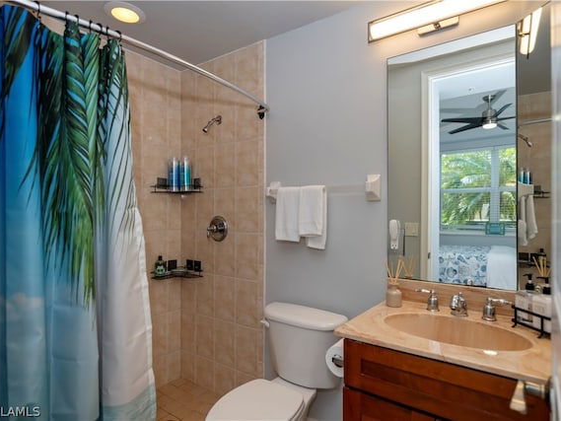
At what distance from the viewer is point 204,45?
2.08 metres

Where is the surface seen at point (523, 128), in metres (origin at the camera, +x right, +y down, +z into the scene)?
(0.98, -0.33, 1.28)

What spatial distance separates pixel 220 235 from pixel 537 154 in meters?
1.75

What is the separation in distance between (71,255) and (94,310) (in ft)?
0.60

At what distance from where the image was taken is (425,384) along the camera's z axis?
1007 mm

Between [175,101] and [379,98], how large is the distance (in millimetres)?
1555

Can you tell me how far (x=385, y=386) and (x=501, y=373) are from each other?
36 centimetres

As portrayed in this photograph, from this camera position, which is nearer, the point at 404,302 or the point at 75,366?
the point at 75,366

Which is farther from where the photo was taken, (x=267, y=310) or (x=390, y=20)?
(x=267, y=310)

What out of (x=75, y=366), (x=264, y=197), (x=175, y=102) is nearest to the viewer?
(x=75, y=366)

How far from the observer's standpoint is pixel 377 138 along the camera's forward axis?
5.26 ft

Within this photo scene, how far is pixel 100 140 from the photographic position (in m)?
1.09

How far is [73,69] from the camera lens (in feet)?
3.34

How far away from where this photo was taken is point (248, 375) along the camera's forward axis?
2054mm

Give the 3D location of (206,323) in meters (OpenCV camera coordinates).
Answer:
(-0.52, 0.80, 2.29)

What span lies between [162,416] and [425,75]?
2.42 metres

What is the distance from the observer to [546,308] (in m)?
1.09

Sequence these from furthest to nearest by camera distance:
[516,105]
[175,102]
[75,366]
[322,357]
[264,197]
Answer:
[175,102], [264,197], [322,357], [516,105], [75,366]

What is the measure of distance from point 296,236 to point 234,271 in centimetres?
59

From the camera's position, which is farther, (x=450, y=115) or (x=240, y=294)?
(x=240, y=294)

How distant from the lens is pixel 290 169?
6.25ft

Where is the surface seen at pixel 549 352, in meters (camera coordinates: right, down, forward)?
(0.83, 0.44, 0.97)

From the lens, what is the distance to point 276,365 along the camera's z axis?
1.69 m
